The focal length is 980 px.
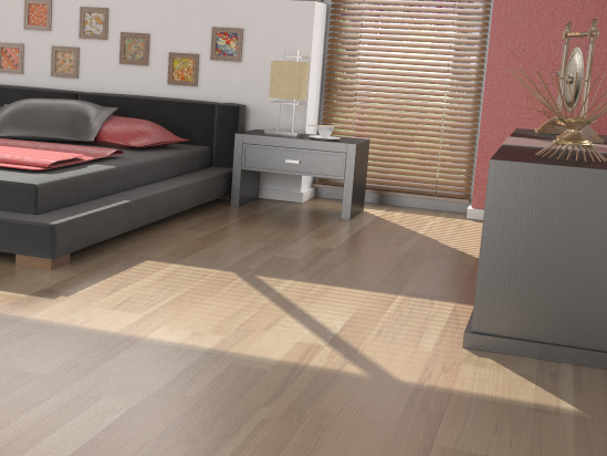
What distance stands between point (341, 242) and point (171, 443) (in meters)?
2.65

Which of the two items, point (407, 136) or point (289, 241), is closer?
point (289, 241)

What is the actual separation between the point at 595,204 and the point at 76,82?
4.06m

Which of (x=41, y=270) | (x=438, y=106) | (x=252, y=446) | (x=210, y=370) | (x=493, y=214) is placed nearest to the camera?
(x=252, y=446)

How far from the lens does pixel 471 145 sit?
597 cm

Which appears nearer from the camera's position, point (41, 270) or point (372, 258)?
point (41, 270)

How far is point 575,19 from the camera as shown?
5.57m

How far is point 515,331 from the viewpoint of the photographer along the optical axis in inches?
125

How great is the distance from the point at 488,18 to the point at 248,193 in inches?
68.0

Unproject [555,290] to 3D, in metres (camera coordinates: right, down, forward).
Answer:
(0.77, 0.19, 3.14)

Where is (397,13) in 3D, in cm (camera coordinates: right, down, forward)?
(56, -129, 597)

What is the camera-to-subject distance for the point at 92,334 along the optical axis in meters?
2.99

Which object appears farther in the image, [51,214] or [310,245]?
[310,245]

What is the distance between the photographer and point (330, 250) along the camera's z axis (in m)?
4.60

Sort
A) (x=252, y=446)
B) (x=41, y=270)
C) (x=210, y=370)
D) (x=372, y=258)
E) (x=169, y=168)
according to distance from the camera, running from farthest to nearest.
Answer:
(x=169, y=168), (x=372, y=258), (x=41, y=270), (x=210, y=370), (x=252, y=446)

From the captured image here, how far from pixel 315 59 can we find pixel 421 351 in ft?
10.4

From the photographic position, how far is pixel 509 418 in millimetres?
2607

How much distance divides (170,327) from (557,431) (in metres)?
1.23

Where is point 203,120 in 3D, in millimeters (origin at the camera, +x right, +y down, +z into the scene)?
(-600, -651, 5883)

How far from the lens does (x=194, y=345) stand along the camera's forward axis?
117 inches

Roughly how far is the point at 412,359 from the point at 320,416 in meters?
0.63

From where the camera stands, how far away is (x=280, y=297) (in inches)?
144

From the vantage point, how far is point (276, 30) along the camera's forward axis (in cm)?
588
